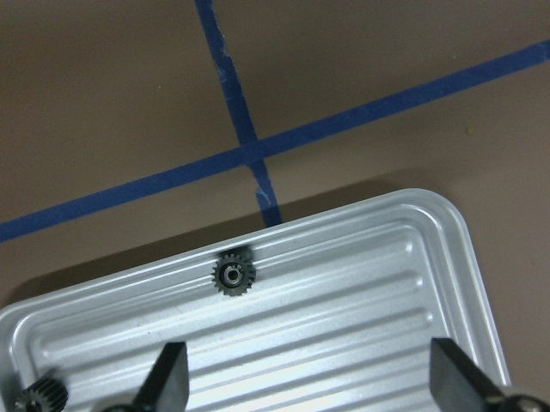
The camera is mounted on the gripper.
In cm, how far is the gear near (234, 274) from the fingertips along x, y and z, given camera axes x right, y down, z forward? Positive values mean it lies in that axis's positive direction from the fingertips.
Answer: -3.4, -2.2, 4.9
